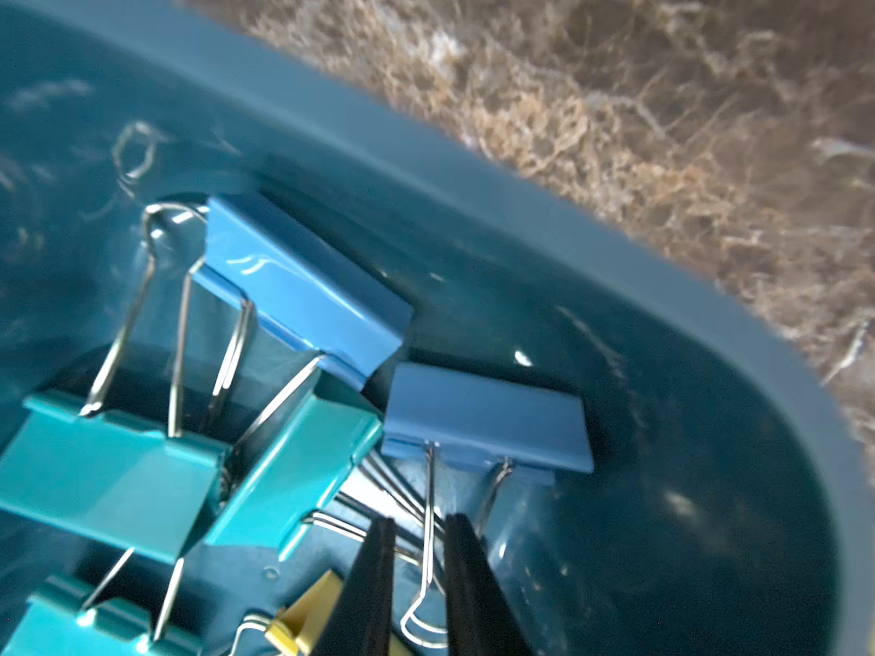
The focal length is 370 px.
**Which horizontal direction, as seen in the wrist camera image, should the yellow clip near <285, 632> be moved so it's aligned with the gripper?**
right

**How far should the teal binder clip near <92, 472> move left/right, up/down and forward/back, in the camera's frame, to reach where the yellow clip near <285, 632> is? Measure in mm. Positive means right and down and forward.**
+42, +56, +23

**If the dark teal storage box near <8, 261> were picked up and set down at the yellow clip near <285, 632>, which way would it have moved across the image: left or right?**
right

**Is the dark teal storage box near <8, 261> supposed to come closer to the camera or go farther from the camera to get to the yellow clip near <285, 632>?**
farther

